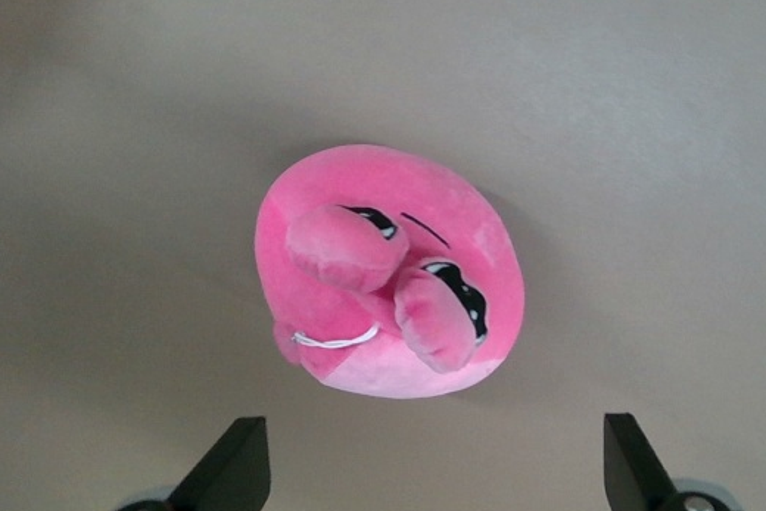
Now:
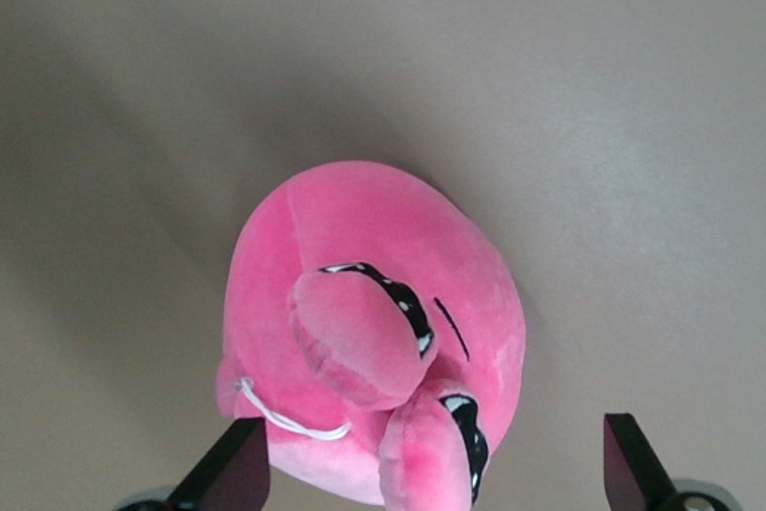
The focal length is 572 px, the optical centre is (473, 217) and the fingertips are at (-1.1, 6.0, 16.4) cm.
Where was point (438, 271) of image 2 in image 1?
[396, 194]
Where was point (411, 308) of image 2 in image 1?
[373, 215]
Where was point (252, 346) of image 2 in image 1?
[291, 308]
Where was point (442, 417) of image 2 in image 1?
[425, 276]
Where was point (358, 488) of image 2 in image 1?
[413, 374]
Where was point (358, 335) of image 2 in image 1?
[331, 236]
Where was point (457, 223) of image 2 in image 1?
[402, 158]
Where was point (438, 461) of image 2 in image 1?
[431, 303]
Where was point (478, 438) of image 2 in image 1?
[467, 288]
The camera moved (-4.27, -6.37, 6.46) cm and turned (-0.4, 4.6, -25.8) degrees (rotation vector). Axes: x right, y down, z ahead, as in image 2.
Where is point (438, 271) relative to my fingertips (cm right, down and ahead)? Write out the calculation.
Same point in image 1: (396, 194)
Lens distortion: small
With the camera's turn undone = (396, 194) rotated by (0.4, -4.6, 25.8) degrees = (369, 148)
Shift in y = 148 − 271 = -123 px
Pixels from centre = 148 − 217 = -69 px
Depth = (focal length × move down − pixels from centre × move ahead) / shift = (572 × (-6.37) − (-69) × 6.46) / (-123) = (-3643.64 − (-445.74)) / (-123) = -3197.9 / (-123) = 26.0 cm
Right of the camera = (x − centre x) × depth / focal length = (438 − 473) × 26.0 / 572 = -1.6 cm
Down from the camera = (y − centre y) × depth / focal length = (271 − 217) × 26.0 / 572 = 2.5 cm
From the fingertips = (right, down, depth) − fingertips = (-1.6, 2.5, 26.0) − (-1.1, 6.0, 16.4) = (-0.5, -3.5, 9.6) cm
Between the fingers? no
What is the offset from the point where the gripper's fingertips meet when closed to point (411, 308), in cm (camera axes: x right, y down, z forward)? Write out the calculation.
Same point in image 1: (373, 215)
Lens distortion: small
With the camera's turn undone = (373, 215) rotated by (0.4, -4.6, 25.8) degrees = (338, 157)
Shift in y = 157 − 308 = -151 px
Pixels from centre = 157 − 217 = -60 px
Depth = (focal length × move down − pixels from centre × move ahead) / shift = (572 × (-6.37) − (-60) × 6.46) / (-151) = (-3643.64 − (-387.6)) / (-151) = -3256.04 / (-151) = 21.6 cm
Right of the camera = (x − centre x) × depth / focal length = (411 − 473) × 21.6 / 572 = -2.3 cm
Down from the camera = (y − centre y) × depth / focal length = (308 − 217) × 21.6 / 572 = 3.4 cm
From the fingertips = (right, down, depth) − fingertips = (-2.3, 3.4, 21.6) − (-1.1, 6.0, 16.4) = (-1.2, -2.6, 5.2) cm
Between the fingers? no
